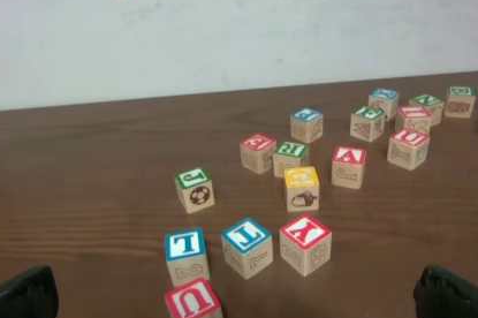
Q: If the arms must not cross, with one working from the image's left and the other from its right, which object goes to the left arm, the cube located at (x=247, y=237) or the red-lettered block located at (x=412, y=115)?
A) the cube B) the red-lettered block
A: A
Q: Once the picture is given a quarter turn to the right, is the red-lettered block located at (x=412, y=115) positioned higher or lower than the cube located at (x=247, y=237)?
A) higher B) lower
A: B
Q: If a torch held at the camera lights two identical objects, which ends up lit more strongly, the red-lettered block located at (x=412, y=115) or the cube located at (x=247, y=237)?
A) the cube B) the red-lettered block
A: A
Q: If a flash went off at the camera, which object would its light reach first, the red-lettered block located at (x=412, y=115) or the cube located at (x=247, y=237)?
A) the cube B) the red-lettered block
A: A
